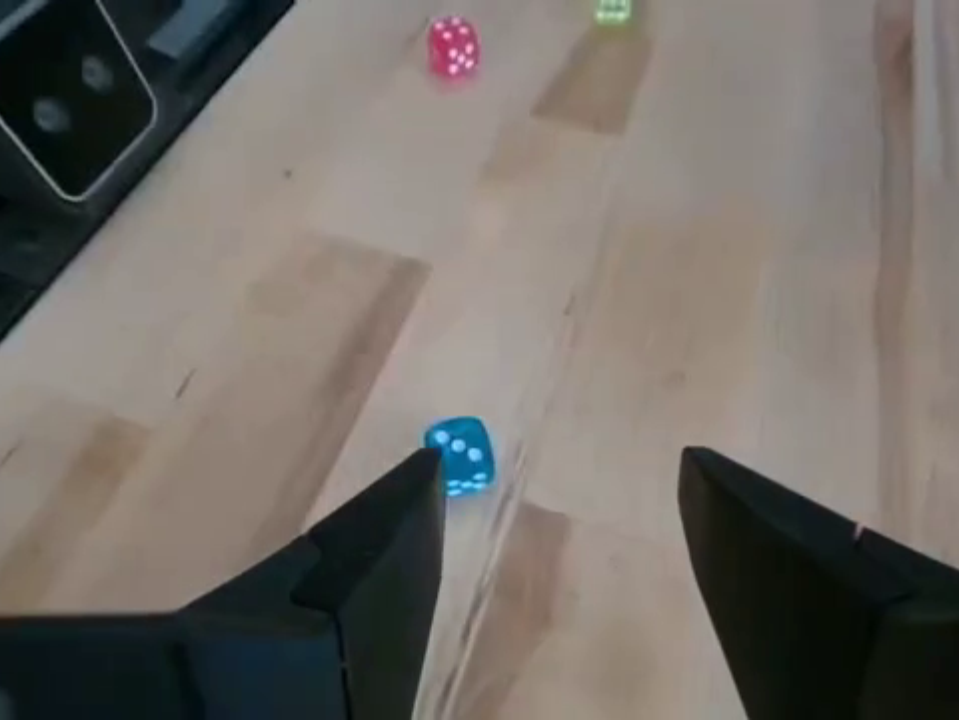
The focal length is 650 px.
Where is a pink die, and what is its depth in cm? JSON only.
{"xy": [454, 47], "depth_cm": 21.5}
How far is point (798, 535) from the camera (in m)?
0.07
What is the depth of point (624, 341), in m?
0.17
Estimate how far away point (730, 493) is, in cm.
8.5
